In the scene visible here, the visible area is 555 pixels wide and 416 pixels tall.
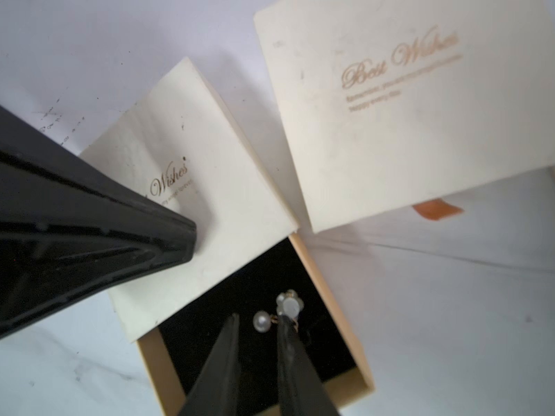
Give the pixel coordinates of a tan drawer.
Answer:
(328, 288)

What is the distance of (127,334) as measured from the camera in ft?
0.34

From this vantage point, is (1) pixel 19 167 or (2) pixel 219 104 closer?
(1) pixel 19 167

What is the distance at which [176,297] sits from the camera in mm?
101

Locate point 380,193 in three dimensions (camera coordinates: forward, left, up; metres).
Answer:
(0.090, -0.037, 0.005)

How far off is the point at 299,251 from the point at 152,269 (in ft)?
0.20

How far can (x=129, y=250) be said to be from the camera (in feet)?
0.28

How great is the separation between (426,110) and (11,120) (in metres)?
0.13

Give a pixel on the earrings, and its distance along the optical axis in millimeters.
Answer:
(288, 306), 101 millimeters

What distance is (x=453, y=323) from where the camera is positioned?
118mm

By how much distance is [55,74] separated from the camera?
0.524ft

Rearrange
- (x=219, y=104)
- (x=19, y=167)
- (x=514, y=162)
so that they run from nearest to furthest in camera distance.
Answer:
(x=19, y=167) < (x=514, y=162) < (x=219, y=104)

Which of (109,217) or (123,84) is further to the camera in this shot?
(123,84)

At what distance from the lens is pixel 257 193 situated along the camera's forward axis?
0.317 feet

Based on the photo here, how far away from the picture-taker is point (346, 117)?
93 millimetres

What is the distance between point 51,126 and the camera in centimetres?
15.9

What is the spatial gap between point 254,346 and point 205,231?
0.05 metres

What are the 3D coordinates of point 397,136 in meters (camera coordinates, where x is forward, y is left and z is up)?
(0.090, -0.044, 0.025)

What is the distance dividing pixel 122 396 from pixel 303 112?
19.0 cm
